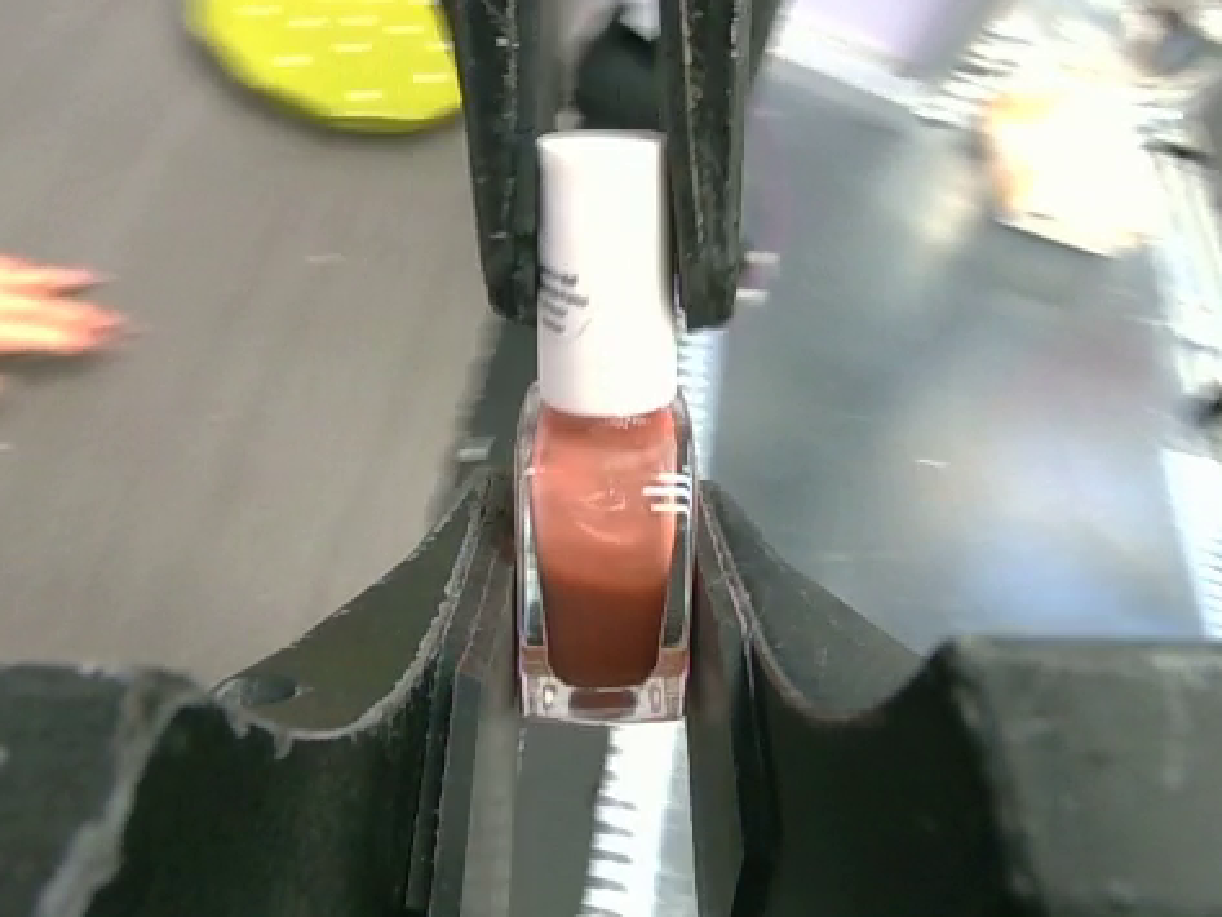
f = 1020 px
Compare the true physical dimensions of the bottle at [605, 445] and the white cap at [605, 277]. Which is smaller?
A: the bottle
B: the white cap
B
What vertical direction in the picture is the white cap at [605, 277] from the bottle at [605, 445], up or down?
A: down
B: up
B
